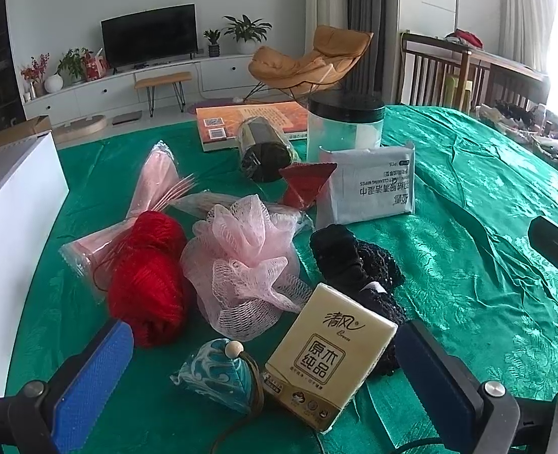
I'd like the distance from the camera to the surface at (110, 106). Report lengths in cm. Close to 238.4 cm.
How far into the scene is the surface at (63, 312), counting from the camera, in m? About 0.223 m.
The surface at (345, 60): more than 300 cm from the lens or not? No
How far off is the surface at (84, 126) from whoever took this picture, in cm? It's roughly 216.2 cm from the lens.
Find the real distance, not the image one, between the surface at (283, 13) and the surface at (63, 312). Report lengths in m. It comes to 3.125 m.
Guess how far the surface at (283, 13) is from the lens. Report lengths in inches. The camera is 98.0 in from the surface at (283, 13).
